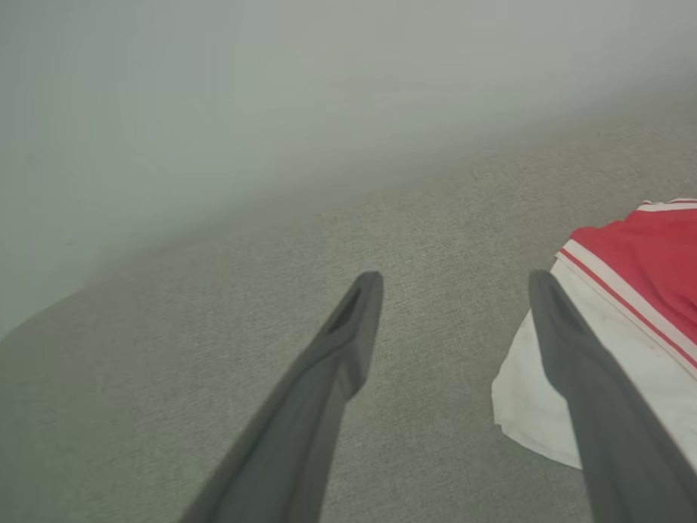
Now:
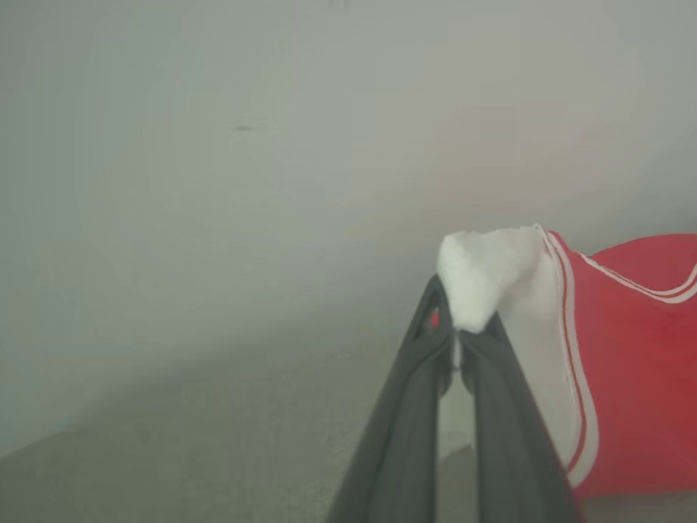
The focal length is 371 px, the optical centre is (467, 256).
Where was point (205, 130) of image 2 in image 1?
out of view
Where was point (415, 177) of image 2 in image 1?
[344, 15]
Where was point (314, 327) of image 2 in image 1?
[269, 195]
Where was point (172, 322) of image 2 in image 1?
[119, 202]
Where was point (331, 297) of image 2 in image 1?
[278, 164]
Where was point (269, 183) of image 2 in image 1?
[171, 35]
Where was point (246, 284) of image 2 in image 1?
[183, 156]
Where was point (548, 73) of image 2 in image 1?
out of view
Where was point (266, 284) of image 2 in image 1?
[204, 154]
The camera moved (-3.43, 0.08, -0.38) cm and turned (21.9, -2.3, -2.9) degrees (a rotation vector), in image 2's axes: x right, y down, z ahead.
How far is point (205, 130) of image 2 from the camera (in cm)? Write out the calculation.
Match in image 1: out of view, so can't triangulate
Depth: about 32.7 cm
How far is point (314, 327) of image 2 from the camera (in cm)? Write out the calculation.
Match in image 1: (269, 195)
Lens distortion: small
Corrected for the turn = (269, 195) rotated by (-21.9, 2.3, 2.9) degrees = (286, 329)
Disparity in x = 286 - 314 = -28 px
Pixels from centre = 286 - 467 = -181 px
Depth = (focal length * move right - pixels from centre * move ahead) / disparity = (371 * (-3.43) - (-181) * (-0.38)) / (-28) = (-1272.53 - 68.78) / (-28) = -1341.31 / (-28) = 47.9 cm
